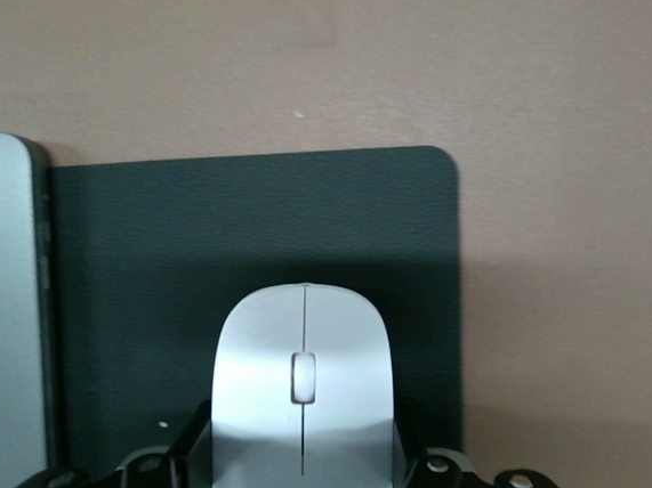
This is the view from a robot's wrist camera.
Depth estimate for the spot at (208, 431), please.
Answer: Roughly 13.8 cm
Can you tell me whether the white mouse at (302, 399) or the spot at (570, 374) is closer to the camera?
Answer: The white mouse at (302, 399)
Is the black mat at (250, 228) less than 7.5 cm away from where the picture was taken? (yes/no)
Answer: No
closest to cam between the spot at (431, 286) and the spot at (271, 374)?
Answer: The spot at (271, 374)
